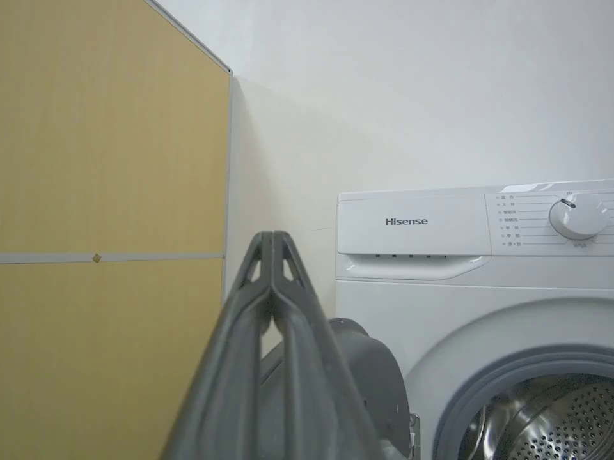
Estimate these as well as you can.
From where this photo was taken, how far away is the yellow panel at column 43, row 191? roughly 49.3cm
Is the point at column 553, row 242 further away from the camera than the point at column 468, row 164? no
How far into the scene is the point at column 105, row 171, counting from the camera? roughly 60.2cm
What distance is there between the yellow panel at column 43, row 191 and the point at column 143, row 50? roughly 40.3cm
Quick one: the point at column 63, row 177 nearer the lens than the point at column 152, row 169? yes
